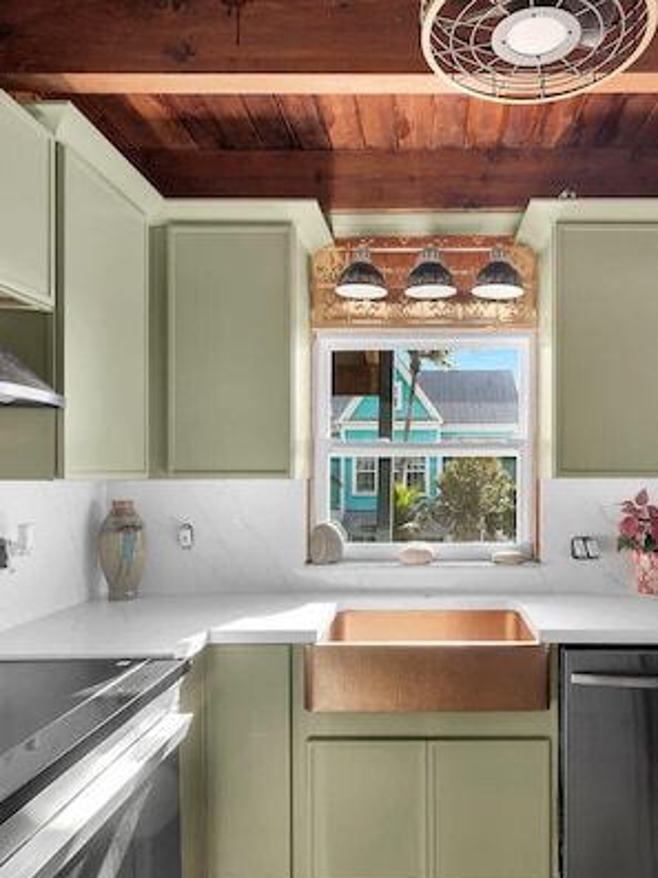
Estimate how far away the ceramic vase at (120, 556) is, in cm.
268.8
